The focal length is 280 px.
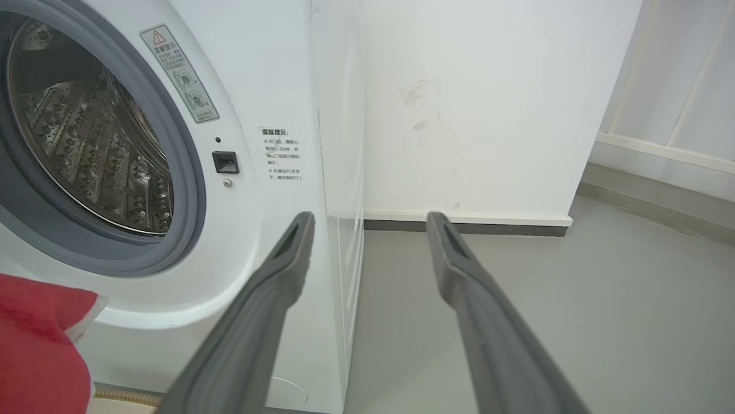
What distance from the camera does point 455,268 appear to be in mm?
83

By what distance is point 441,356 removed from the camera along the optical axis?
1.962ft

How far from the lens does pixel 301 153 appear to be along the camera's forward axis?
9.67 inches

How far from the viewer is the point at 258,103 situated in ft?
0.745

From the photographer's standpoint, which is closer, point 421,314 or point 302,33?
point 302,33

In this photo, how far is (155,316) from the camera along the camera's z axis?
1.317ft

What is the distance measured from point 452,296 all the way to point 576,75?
90.0cm

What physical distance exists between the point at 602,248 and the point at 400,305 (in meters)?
0.699

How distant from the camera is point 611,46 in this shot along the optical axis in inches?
26.68

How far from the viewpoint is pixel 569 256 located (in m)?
0.858

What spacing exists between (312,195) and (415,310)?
54.7cm

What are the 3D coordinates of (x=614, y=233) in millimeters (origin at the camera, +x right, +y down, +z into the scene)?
(861, 100, 948)

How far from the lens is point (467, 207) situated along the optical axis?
0.928 meters

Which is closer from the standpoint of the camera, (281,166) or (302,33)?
(302,33)

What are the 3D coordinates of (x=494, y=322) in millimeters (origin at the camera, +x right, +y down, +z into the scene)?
(31, 28, 67)

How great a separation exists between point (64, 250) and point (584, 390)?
889 mm

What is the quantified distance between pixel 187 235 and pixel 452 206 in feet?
2.562

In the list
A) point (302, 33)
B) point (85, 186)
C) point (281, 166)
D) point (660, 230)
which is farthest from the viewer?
point (660, 230)

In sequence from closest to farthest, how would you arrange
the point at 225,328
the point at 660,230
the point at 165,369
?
the point at 225,328 < the point at 165,369 < the point at 660,230

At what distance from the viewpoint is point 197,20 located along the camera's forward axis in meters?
0.201

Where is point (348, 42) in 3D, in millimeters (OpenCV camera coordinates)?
(-23, -228, 394)

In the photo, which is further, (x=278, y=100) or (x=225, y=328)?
(x=278, y=100)

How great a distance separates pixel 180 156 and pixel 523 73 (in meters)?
0.809
